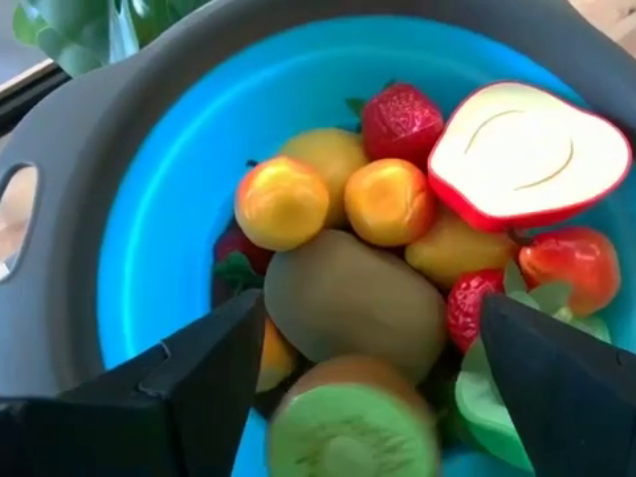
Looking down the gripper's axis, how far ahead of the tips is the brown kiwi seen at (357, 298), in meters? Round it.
0.03
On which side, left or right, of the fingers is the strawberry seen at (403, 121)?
right
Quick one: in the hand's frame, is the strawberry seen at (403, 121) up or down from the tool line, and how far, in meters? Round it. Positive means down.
-0.04
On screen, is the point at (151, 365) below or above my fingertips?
Below
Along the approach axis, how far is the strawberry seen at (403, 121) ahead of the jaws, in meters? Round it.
0.06
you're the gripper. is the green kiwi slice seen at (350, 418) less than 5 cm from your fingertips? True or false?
True
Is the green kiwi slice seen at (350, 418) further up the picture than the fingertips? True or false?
False
